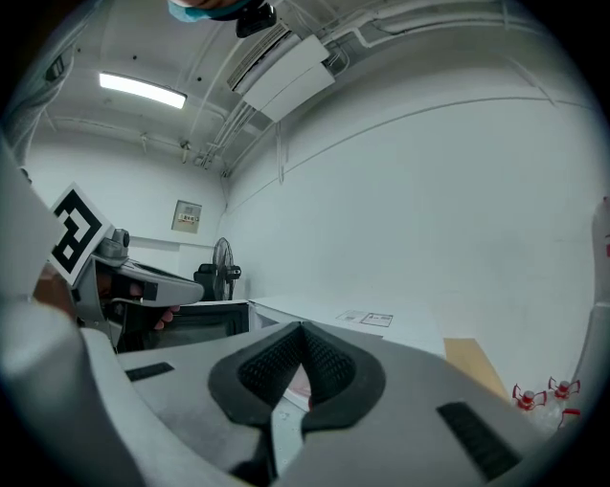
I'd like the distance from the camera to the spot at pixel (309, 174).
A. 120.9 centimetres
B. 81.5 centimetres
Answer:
A. 120.9 centimetres
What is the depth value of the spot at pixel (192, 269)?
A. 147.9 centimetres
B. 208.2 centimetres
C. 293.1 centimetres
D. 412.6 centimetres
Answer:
B. 208.2 centimetres
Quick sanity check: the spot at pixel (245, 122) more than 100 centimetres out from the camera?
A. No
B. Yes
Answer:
B. Yes
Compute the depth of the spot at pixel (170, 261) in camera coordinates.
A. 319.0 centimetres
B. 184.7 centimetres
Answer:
B. 184.7 centimetres
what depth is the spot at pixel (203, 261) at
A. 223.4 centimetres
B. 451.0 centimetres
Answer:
A. 223.4 centimetres
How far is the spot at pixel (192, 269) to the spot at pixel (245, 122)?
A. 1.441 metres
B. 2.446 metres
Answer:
B. 2.446 metres
